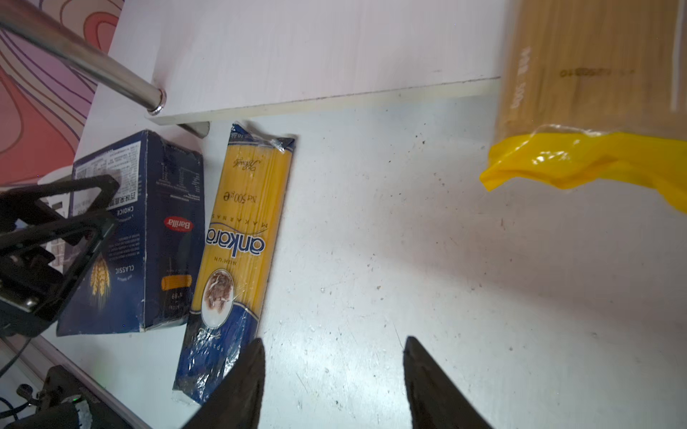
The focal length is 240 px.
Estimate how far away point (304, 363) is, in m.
0.23
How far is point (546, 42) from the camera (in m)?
0.13
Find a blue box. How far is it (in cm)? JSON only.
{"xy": [148, 230], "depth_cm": 24.4}
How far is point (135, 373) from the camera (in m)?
0.30
